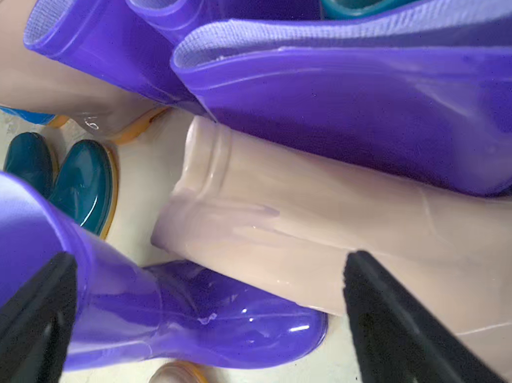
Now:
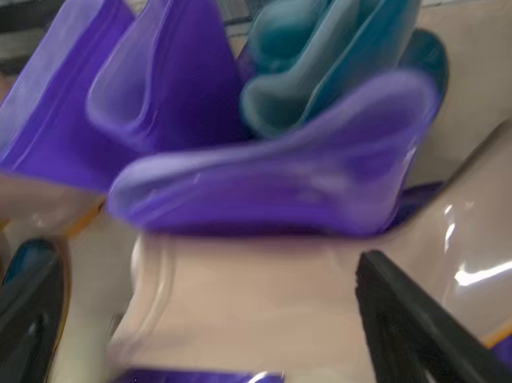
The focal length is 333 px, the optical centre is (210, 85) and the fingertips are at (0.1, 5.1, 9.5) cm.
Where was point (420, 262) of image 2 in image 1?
out of view
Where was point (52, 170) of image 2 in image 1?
[99, 64]
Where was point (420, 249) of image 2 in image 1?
out of view
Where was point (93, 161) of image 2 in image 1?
[145, 63]
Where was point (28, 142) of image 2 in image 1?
[76, 27]
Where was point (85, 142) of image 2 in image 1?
[134, 38]
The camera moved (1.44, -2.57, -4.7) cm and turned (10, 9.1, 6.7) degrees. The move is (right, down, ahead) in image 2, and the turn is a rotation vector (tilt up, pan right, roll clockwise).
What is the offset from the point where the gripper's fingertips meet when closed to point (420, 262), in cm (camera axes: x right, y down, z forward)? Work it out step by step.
Match in image 1: out of view, so can't triangulate
Estimated depth ~ 23.2 cm
Right of the camera ~ 14.7 cm
Down from the camera ~ 11.5 cm
Offset = (right, down, depth) - fingertips = (14.7, 11.5, 23.2) - (0.1, 5.1, 9.5) = (14.6, 6.4, 13.7) cm
Is that point where the fingertips would close? no
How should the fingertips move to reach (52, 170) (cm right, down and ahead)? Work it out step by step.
Match in image 1: (99, 64)
Lens distortion: small, but non-square pixels can throw off triangulation
Estimated depth ~ 27.0 cm
Right of the camera ~ -12.9 cm
Down from the camera ~ 6.4 cm
Offset = (right, down, depth) - fingertips = (-12.9, 6.4, 27.0) - (0.1, 5.1, 9.5) = (-13.0, 1.3, 17.5) cm
Is that point where the fingertips would close? no
